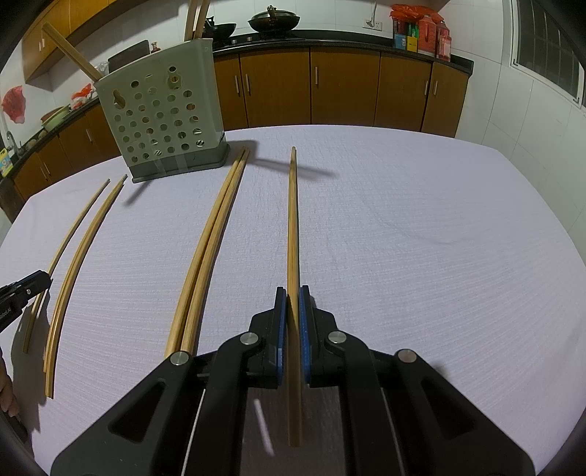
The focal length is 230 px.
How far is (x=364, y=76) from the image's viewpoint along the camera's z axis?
1.021 metres

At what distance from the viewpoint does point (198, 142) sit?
0.212 metres

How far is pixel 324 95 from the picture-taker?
1.114 m

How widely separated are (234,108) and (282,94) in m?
0.288

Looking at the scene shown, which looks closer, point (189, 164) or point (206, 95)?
point (206, 95)

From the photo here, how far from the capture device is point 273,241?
0.164 meters

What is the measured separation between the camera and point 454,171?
8.98 inches

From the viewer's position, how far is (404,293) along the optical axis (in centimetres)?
13.1

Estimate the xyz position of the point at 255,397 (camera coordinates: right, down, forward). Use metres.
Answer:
(-0.019, 0.083, 0.095)

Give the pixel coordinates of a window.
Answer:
(546,44)

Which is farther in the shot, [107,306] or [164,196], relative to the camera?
[164,196]

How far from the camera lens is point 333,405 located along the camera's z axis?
3.58 inches

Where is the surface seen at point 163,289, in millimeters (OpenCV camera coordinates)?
(-91, 36, 138)

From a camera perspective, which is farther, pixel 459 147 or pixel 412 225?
pixel 459 147

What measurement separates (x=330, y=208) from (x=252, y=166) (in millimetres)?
101

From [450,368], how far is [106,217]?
1.121 ft

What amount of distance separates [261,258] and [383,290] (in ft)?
0.277

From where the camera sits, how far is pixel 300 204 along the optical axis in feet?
0.618
